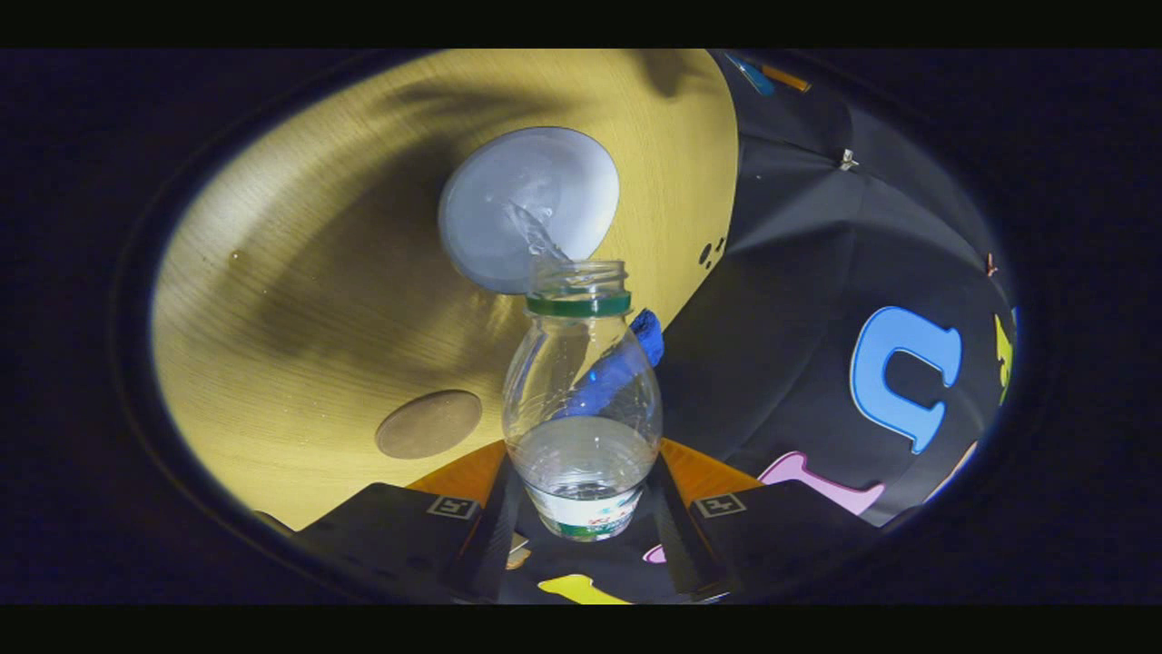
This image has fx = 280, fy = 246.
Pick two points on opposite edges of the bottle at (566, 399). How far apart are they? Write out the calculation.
Physical span ≈ 6.0 cm
Edges: (504, 396), (660, 404)
Apparent span = √((660 − 504)² + (404 − 396)²) = 156 px
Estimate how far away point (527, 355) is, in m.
0.096
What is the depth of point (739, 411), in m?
0.391
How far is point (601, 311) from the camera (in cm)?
8.6
